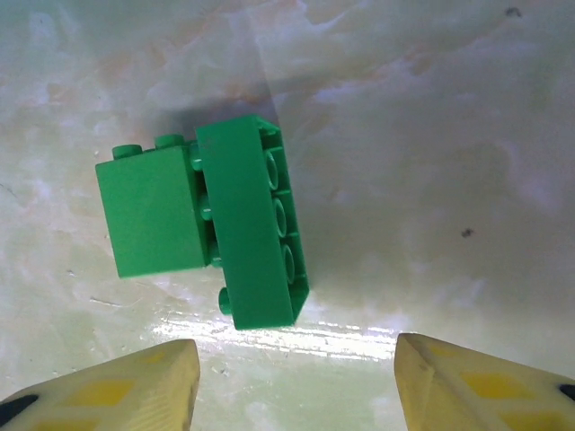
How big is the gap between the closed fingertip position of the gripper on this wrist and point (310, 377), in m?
0.055

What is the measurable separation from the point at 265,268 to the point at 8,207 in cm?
13.6

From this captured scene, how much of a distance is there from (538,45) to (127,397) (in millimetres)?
147

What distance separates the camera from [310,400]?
0.141 metres

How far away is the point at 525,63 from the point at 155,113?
13.2cm

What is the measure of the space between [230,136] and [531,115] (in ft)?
0.318

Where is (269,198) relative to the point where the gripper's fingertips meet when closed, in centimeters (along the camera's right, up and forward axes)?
(-0.8, 4.1, 0.9)

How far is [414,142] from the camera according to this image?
0.397 ft

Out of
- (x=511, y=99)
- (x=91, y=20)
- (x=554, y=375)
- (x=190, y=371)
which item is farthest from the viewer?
(x=91, y=20)

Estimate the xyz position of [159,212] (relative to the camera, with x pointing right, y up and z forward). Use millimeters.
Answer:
(-41, 1, 109)

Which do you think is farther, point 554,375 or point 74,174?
point 74,174

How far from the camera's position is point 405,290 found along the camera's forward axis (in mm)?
128

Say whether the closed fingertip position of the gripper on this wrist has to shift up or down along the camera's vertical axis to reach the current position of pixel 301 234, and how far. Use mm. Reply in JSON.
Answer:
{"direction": "up", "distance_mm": 29}

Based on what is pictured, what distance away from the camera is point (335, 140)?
126 mm

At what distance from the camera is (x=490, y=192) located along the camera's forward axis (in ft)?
0.387

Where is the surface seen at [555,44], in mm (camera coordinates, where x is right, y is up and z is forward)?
(83, 54, 109)

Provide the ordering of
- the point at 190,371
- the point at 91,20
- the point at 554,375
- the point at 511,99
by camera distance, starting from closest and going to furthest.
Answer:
the point at 554,375
the point at 190,371
the point at 511,99
the point at 91,20

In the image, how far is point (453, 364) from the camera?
7.2 centimetres

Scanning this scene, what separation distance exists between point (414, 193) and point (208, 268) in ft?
0.278

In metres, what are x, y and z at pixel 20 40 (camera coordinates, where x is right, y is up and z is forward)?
(-0.115, 0.075, 0.147)

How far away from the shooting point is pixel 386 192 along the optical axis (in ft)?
0.410

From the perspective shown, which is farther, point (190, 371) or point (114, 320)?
point (114, 320)

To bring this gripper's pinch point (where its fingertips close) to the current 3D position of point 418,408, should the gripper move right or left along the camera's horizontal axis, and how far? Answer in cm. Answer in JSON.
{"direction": "right", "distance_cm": 2.7}

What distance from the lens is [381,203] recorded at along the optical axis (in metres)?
0.126

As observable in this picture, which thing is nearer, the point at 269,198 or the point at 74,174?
the point at 269,198

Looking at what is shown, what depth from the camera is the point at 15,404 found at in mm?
61

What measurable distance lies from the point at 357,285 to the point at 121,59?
0.129m
